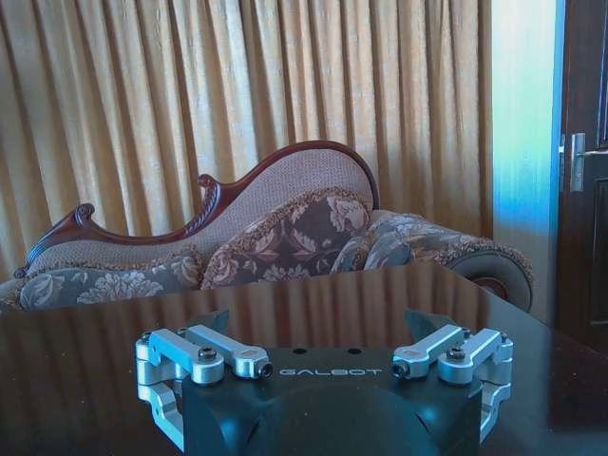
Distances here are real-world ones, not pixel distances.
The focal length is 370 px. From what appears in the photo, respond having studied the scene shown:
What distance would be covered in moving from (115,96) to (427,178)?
1949 mm

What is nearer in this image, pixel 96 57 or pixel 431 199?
pixel 96 57

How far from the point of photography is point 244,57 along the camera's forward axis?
2.111 meters

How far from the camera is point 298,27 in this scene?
218.3cm

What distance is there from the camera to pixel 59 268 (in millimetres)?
1481

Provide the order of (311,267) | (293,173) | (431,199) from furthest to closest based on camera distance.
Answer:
(431,199) > (293,173) > (311,267)

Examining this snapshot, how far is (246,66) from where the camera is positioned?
2.117 metres

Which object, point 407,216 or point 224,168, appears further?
point 224,168

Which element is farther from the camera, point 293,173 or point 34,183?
point 34,183

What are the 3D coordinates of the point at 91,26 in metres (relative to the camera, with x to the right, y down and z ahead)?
(-1.145, -1.124, 2.023)

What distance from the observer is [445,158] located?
2438mm

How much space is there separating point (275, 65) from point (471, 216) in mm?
1603

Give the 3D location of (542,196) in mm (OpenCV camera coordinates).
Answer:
(1105, -155, 1675)

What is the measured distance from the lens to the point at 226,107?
7.146 feet

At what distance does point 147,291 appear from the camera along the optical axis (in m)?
1.463

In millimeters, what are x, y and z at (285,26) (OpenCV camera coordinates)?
(-85, -1204, 2176)

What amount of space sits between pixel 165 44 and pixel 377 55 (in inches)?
49.16

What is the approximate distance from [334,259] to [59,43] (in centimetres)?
192.5

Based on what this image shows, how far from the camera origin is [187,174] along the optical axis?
2.218 m

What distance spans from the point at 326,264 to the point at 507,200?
1120mm

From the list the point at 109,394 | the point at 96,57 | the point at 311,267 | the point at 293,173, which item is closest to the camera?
the point at 109,394

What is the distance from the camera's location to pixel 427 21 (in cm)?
226.6

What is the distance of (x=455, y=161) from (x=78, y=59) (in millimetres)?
2345
